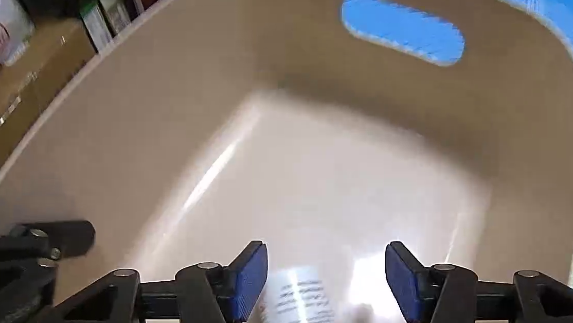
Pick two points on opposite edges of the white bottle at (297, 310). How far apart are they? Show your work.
Real size ≈ 3.5 cm
Edges: (260, 316), (332, 306)
Apparent size = √((332 - 260)² + (316 - 306)²) = 73 px
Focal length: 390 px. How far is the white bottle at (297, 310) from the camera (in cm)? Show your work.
Distance = focal length · real size / apparent size = 390 · 3.5 / 73 = 18.7 cm
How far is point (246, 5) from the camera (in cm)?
22.6
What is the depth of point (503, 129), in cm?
22.0
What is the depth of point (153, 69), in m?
0.18
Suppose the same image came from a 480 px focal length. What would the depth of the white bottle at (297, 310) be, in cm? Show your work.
Distance = focal length · real size / apparent size = 480 · 3.5 / 73 = 23.0 cm
